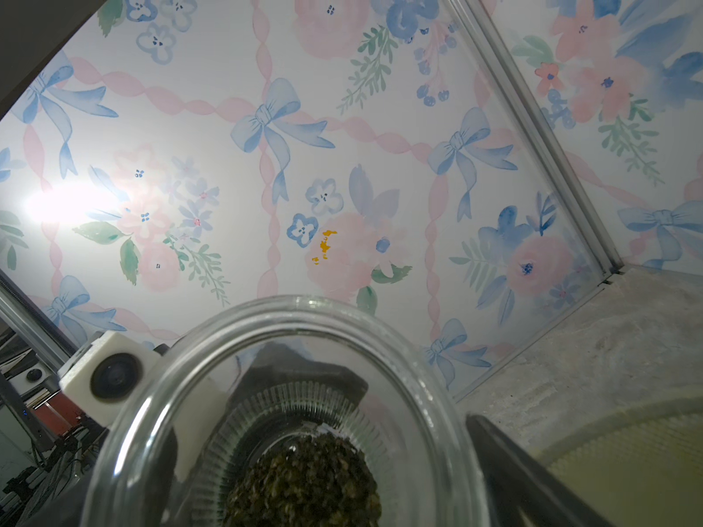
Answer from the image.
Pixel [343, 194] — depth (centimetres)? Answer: Pixel [343, 194] sits about 58 cm away.
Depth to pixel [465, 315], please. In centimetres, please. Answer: I'd say 68 cm.
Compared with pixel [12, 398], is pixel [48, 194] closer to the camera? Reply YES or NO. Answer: NO
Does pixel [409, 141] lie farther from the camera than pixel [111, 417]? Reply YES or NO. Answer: YES
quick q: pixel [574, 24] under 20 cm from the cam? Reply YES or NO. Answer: NO
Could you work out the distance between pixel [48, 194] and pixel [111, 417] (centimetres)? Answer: About 60 cm.
